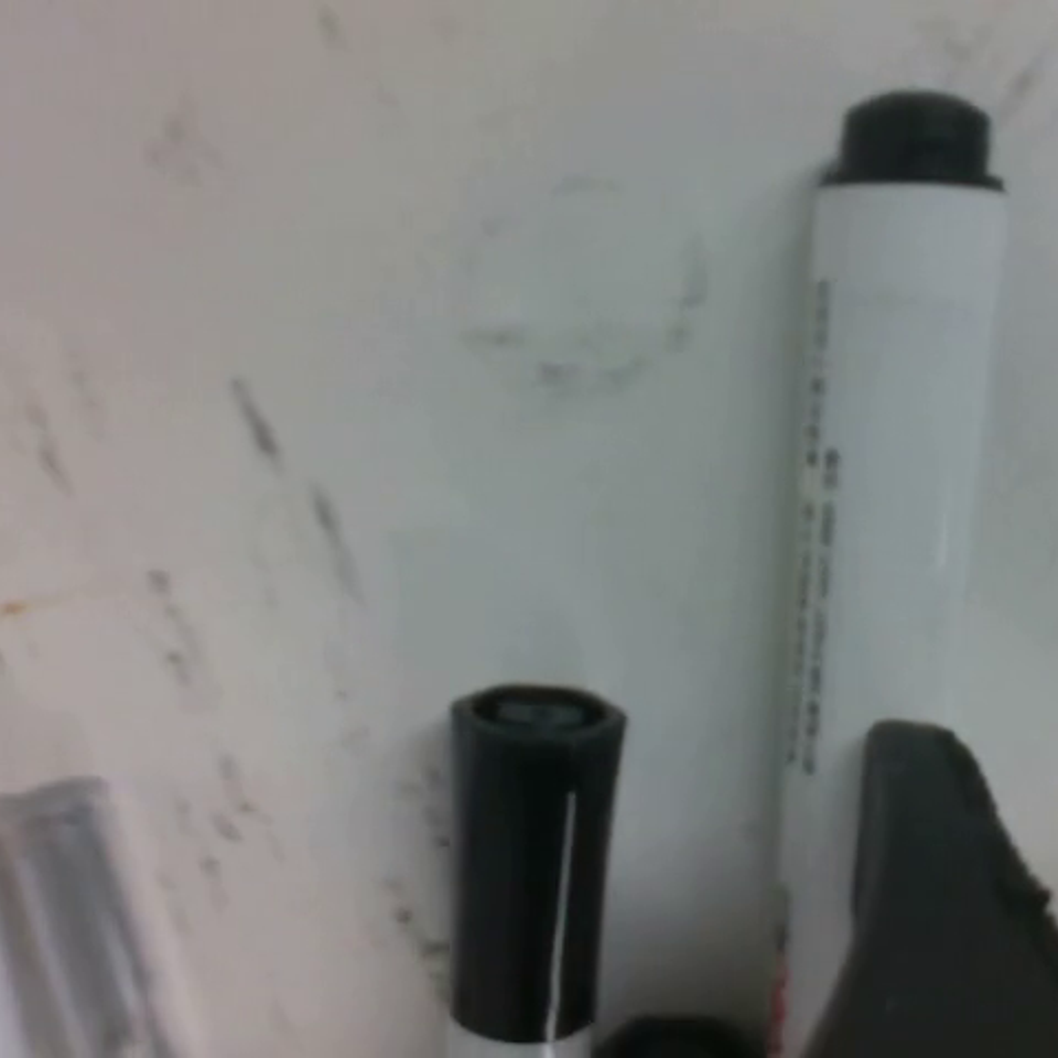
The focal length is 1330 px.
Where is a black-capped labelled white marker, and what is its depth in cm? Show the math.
Position in the image: (534, 862)
Opposite edges: (455, 871), (605, 871)
Apparent size = 605 - 455 = 150 px
Real size: about 1.4 cm
Distance from the camera = focal length * real size / apparent size = 1330 * 1.4 / 150 = 12.4 cm
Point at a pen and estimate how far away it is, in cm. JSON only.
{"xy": [893, 441], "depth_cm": 11.9}
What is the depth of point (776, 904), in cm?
13.3
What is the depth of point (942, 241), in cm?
11.5
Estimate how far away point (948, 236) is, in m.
0.12
